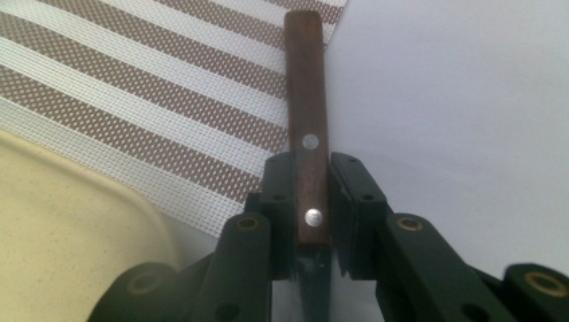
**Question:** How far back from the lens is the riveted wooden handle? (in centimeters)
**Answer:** Approximately 9.3 cm.

